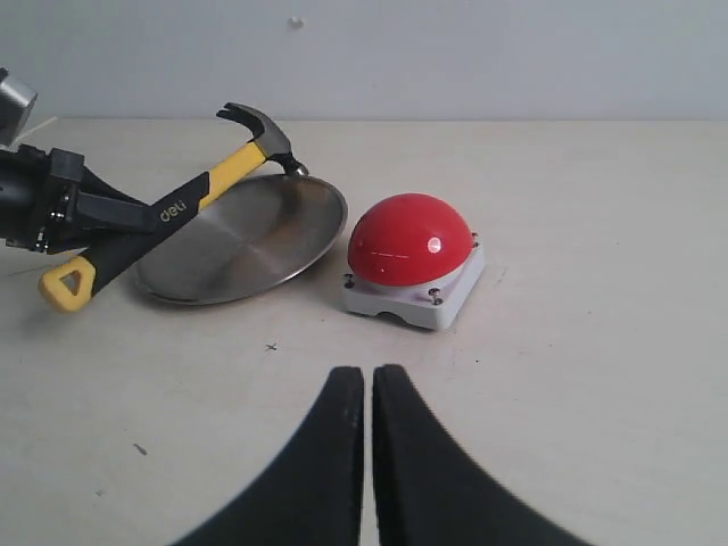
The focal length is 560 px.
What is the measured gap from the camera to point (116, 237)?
1.381 ft

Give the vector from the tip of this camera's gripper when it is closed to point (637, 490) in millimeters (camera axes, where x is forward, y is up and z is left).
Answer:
(160, -85, -135)

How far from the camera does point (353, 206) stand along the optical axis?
0.56 metres

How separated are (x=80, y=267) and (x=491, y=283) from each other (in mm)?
302

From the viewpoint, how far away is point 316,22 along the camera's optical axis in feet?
2.25

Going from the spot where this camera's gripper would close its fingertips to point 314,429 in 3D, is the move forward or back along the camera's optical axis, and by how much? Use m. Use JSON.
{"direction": "back", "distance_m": 0.031}

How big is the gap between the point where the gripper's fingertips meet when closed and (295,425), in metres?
0.25

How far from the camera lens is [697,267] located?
15.63 inches

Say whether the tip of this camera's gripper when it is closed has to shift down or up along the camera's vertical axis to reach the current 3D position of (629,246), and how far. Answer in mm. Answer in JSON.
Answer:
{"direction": "up", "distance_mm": 38}

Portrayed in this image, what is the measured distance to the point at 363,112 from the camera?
0.73 metres

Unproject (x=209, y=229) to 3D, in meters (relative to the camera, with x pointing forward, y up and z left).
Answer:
(0.572, 0.023, 0.155)

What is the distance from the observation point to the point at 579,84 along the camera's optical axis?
593mm

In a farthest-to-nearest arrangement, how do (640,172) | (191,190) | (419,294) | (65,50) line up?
(65,50) > (640,172) > (191,190) > (419,294)

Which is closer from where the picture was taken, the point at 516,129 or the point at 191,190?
the point at 191,190

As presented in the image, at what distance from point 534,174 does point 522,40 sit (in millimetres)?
155

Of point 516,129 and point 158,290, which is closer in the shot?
point 158,290

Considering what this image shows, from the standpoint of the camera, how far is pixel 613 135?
22.51 inches

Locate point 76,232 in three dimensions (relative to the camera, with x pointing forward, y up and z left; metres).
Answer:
(0.400, 0.013, 0.202)

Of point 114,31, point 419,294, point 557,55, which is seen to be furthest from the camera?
point 114,31

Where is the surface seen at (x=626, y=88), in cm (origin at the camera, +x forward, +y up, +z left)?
(57.5, 16.6, -26.9)

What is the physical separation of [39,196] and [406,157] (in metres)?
0.37

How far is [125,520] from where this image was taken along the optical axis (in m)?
0.32

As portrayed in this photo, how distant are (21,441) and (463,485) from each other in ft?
1.33

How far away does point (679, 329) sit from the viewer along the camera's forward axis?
0.36m

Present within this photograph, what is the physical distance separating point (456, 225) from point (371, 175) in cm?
22.6

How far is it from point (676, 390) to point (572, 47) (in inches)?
15.08

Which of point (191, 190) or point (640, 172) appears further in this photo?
point (640, 172)
